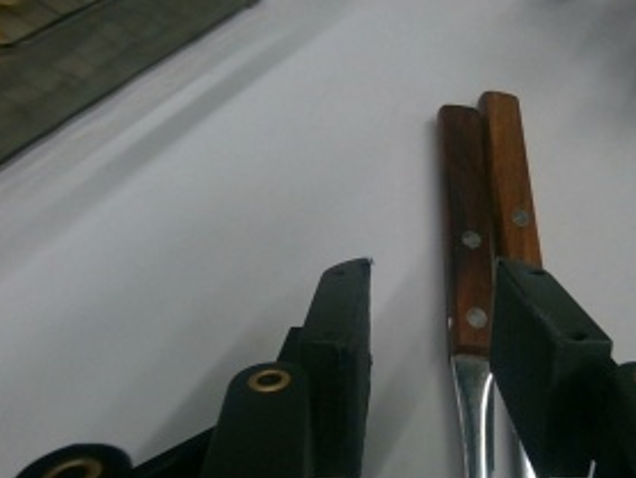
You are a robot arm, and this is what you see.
the wooden handle located at (x=458, y=120) aperture needed: 1.4 cm
